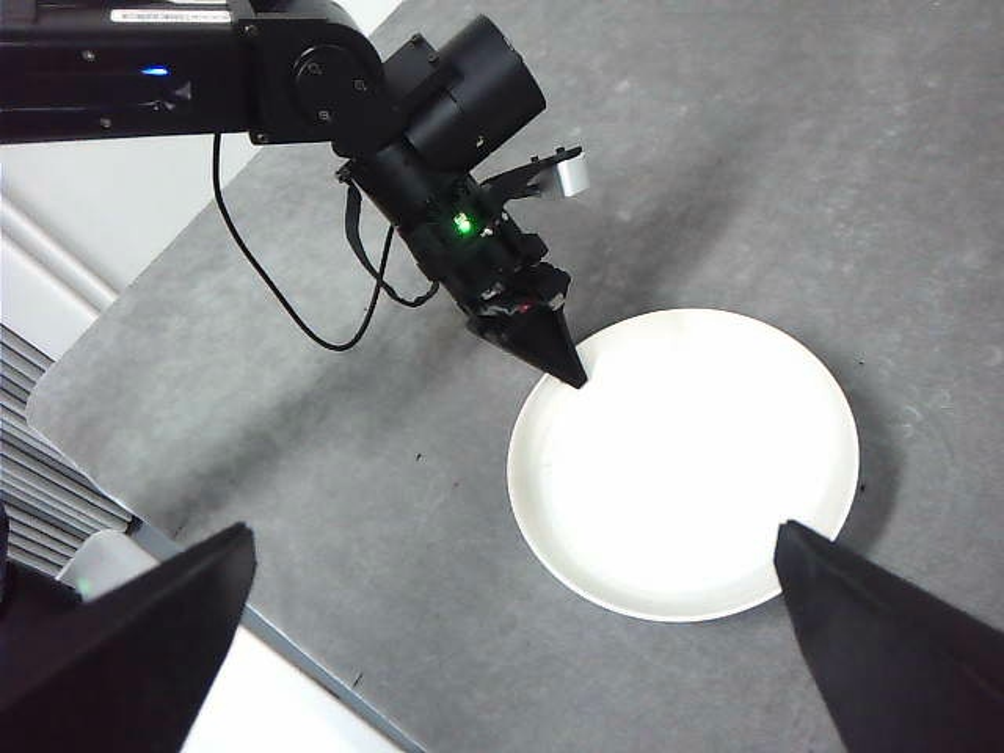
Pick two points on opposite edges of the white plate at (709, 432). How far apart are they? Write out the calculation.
Physical size ≈ 20.2 cm
Edge pixels: (564, 582), (800, 346)
Apparent size = √((800 − 564)² + (582 − 346)²) = 334 px
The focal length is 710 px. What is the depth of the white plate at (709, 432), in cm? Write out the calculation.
Depth = focal length × physical size / apparent size = 710 × 20.2 / 334 = 42.9 cm
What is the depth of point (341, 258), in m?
0.690
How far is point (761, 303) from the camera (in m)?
0.496
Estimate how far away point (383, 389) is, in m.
0.575
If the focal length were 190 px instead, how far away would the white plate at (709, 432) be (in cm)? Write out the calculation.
Depth = focal length × physical size / apparent size = 190 × 20.2 / 334 = 11.5 cm
